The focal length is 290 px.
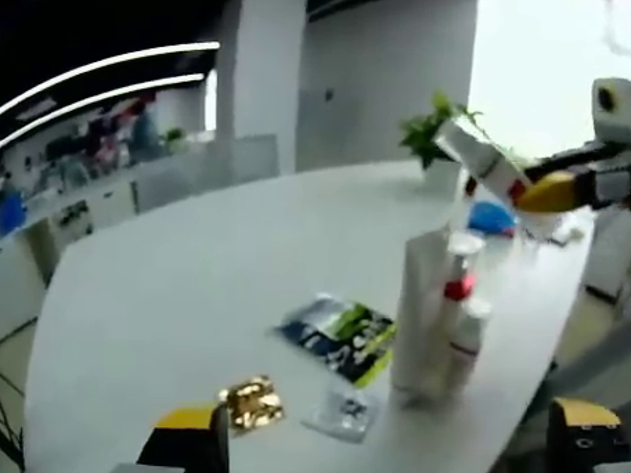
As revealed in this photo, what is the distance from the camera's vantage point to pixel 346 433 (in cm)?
23.0

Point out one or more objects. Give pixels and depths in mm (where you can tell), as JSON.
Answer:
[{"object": "clear sachet", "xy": [345, 415]}, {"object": "blue pack", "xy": [491, 216], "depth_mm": 634}, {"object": "gold sachet", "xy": [251, 401], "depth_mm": 273}, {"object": "green-blue packet", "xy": [339, 334], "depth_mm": 360}, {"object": "tall white tube", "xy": [421, 311], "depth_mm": 200}, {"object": "potted plant", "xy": [424, 138], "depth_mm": 975}]

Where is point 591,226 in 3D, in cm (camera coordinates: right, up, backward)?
(101.4, 8.9, -74.3)

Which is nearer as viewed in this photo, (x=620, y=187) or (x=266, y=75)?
(x=620, y=187)

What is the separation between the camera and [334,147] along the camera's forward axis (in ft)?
10.486

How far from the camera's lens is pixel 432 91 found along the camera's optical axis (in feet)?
7.231

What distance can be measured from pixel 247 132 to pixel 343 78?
1175 millimetres

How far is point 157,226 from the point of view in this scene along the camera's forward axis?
2.671ft

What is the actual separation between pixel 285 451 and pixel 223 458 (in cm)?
18.5

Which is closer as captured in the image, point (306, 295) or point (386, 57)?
point (306, 295)

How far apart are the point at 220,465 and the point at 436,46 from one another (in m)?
2.818

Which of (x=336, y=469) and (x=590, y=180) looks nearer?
(x=590, y=180)

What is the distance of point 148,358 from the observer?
1.087ft

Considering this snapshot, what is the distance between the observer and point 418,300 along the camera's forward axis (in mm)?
195

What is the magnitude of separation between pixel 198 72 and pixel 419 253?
5556mm

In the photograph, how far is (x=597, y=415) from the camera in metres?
0.051

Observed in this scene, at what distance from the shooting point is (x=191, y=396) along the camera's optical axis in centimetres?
28.0

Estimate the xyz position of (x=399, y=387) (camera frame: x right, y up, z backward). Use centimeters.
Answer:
(7.5, -14.1, -24.0)
